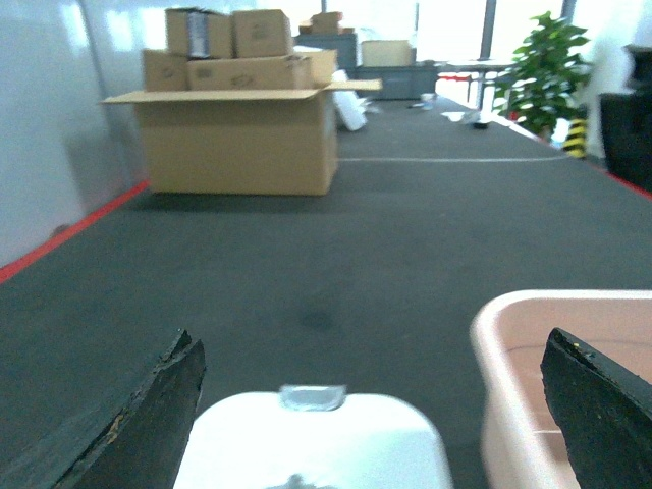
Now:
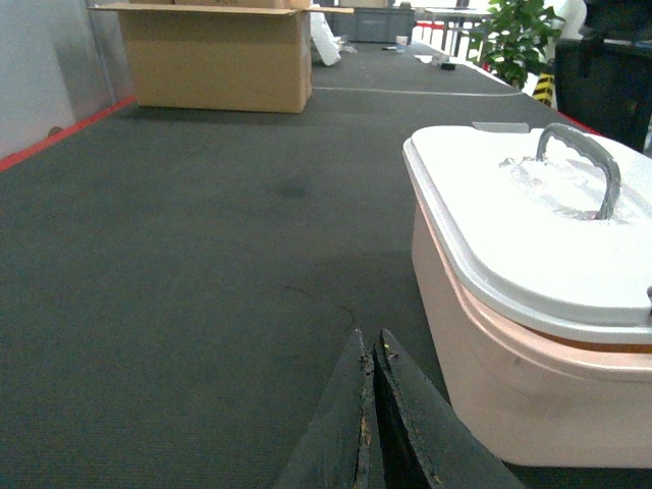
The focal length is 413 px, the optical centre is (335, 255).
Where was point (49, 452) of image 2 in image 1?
out of view
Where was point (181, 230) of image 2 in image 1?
hidden
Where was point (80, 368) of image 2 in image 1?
out of view
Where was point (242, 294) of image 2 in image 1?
out of view
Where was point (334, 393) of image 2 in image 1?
on the gripper
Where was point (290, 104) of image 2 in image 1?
[314, 185]
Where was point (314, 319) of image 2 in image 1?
out of view
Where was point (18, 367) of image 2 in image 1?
out of view
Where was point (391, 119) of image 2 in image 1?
[427, 199]
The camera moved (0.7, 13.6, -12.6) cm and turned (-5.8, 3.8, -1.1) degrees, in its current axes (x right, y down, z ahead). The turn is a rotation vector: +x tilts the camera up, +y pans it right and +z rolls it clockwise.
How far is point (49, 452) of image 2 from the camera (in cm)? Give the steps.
Same point in image 1: out of view, so can't triangulate
Depth ≈ 30.0 cm
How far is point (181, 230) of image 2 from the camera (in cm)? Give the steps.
Same point in image 1: hidden, so can't triangulate
Depth ≈ 57.5 cm
